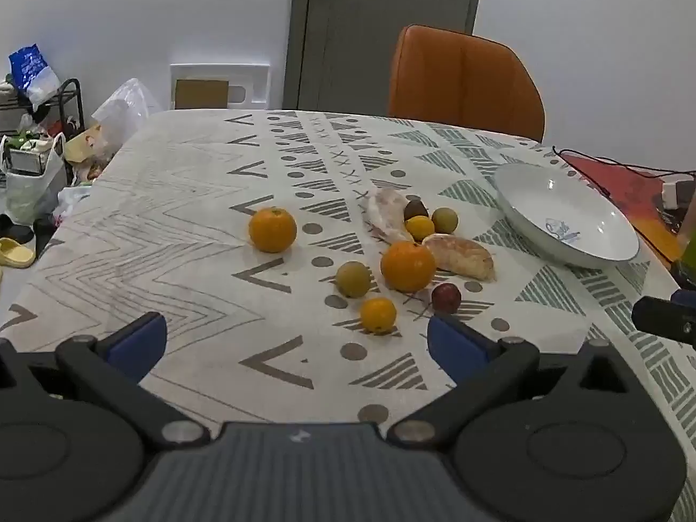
Q: To push the dark brown fruit at (414,208) toward the small orange fruit at (272,227), should I put my hand on the left or right side of the dark brown fruit at (414,208), as seen from the camera?
A: right
Q: Which is horizontally closer to the left edge of the image, the small orange fruit at (272,227) or the dark brown fruit at (414,208)?
A: the small orange fruit
